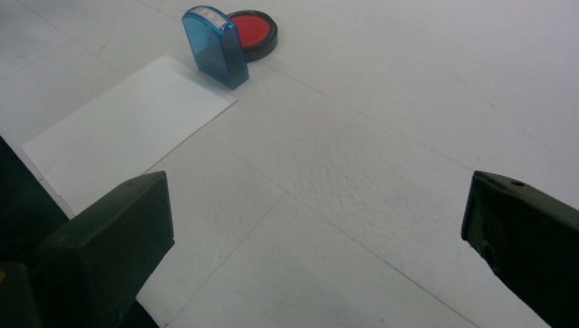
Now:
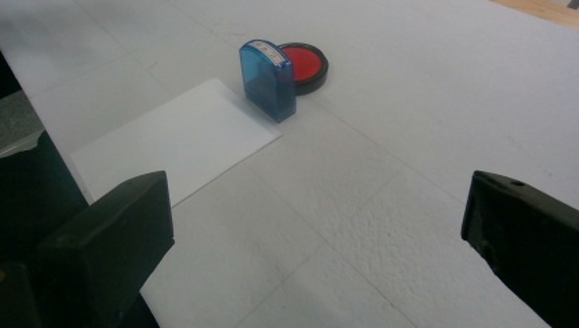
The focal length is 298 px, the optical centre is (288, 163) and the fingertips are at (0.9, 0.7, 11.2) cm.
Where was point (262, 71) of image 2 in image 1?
[208, 37]
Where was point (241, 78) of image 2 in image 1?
[190, 50]
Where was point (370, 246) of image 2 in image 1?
[330, 191]
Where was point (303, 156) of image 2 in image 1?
[260, 117]
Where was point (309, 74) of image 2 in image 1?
[258, 39]
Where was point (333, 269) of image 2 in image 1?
[296, 216]
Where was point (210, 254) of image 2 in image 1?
[176, 219]
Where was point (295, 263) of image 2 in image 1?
[258, 215]
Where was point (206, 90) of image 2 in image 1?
[158, 68]
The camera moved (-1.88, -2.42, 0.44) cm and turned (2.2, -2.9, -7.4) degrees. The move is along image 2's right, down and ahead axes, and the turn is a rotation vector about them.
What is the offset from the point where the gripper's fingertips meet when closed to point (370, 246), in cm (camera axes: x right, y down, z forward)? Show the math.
Match in image 1: (330, 191)
Lens distortion: small
Without the rotation = (330, 191) rotated by (-2.2, 2.9, 7.4) degrees = (341, 209)
Shift in y = 209 − 246 = -37 px
Pixels from centre = 209 − 163 = 46 px
Depth = (focal length × move down − pixels from centre × move ahead) / shift = (298 × (-2.42) − 46 × 0.44) / (-37) = (-721.16 − 20.24) / (-37) = -741.4 / (-37) = 20.0 cm
Right of the camera = (x − centre x) × depth / focal length = (370 − 288) × 20.0 / 298 = 5.5 cm
Down from the camera = (y − centre y) × depth / focal length = (246 − 163) × 20.0 / 298 = 5.6 cm
From the fingertips = (right, down, depth) − fingertips = (5.5, 5.6, 20.0) − (0.9, 0.7, 11.2) = (4.6, 4.9, 8.8) cm
Between the fingers? no
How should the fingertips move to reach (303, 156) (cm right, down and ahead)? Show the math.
Match in image 1: (260, 117)
Lens distortion: small
Without the rotation = (260, 117) rotated by (-2.2, 2.9, 7.4) degrees = (281, 127)
Shift in y = 127 − 156 = -29 px
Pixels from centre = 127 − 163 = -36 px
Depth = (focal length × move down − pixels from centre × move ahead) / shift = (298 × (-2.42) − (-36) × 0.44) / (-29) = (-721.16 − (-15.84)) / (-29) = -705.32 / (-29) = 24.3 cm
Right of the camera = (x − centre x) × depth / focal length = (303 − 288) × 24.3 / 298 = 1.2 cm
Down from the camera = (y − centre y) × depth / focal length = (156 − 163) × 24.3 / 298 = -0.6 cm
From the fingertips = (right, down, depth) − fingertips = (1.2, -0.6, 24.3) − (0.9, 0.7, 11.2) = (0.3, -1.3, 13.1) cm
Between the fingers? no
